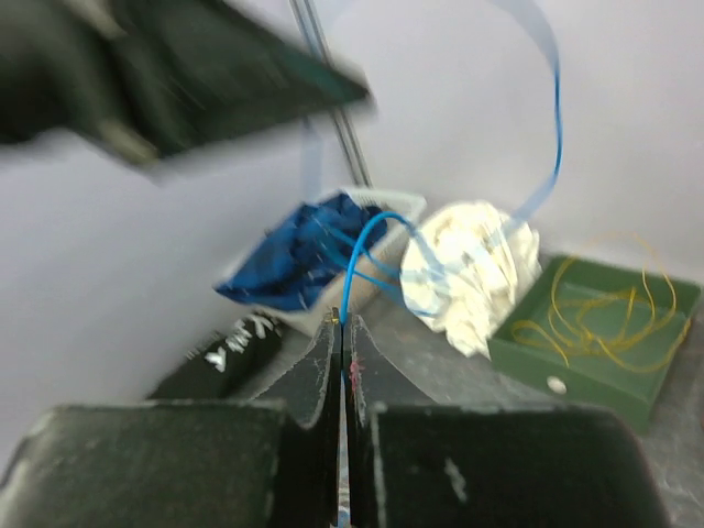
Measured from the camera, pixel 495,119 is 68 cm away.
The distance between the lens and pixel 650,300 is 57 cm.
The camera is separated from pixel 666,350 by 52 cm.
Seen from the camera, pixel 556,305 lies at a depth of 63 cm.
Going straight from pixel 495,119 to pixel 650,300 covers 35 cm.
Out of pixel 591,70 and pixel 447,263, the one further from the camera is pixel 447,263.
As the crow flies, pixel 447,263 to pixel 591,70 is 32 cm.
